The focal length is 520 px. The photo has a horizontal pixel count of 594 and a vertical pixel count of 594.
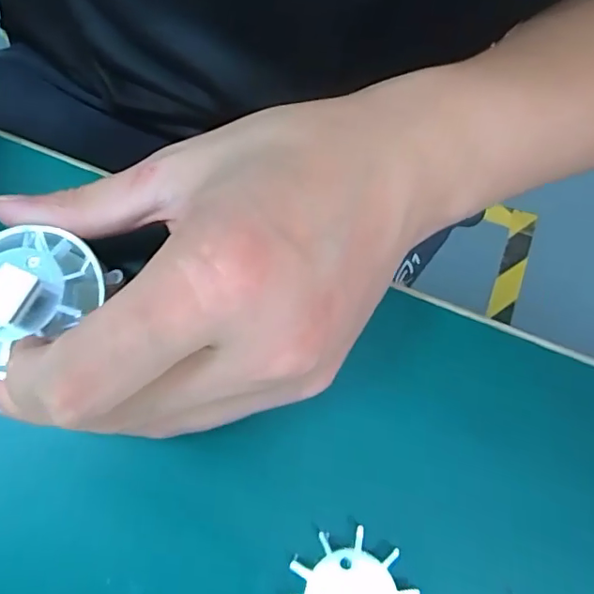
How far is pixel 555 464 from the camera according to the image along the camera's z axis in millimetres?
211

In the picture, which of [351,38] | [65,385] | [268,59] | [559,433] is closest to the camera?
[65,385]

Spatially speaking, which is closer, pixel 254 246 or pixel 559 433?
pixel 254 246

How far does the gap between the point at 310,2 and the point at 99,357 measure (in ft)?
0.669

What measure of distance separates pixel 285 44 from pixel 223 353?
191 mm

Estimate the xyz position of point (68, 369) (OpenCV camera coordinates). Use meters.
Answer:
(-0.051, 0.016, 0.112)

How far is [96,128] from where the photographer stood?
36.8 centimetres

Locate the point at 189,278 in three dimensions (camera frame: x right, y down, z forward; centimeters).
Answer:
(-2.5, -0.5, 11.8)

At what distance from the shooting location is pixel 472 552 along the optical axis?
197mm

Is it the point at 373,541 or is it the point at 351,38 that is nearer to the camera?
the point at 373,541

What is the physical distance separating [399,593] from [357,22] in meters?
0.224

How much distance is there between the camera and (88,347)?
0.114 meters

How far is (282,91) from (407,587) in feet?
0.736

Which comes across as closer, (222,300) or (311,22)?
(222,300)

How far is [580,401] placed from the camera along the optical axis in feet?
0.705

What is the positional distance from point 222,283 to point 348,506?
0.107 meters

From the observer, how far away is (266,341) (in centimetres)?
13.0

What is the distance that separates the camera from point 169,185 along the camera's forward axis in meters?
0.158

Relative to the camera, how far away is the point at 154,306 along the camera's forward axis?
11.7 cm

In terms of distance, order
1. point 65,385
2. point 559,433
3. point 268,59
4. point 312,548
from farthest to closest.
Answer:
point 268,59 > point 559,433 > point 312,548 > point 65,385

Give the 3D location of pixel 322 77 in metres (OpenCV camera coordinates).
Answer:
(0.011, -0.109, 0.254)

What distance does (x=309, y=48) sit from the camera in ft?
0.822

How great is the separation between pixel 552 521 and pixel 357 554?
7.3 cm
